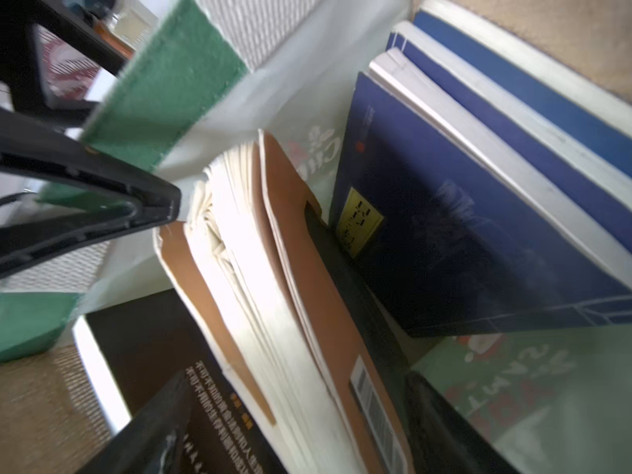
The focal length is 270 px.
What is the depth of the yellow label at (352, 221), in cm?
20.6
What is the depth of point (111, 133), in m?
0.082
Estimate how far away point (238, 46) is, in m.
0.081
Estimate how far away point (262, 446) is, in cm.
10.8
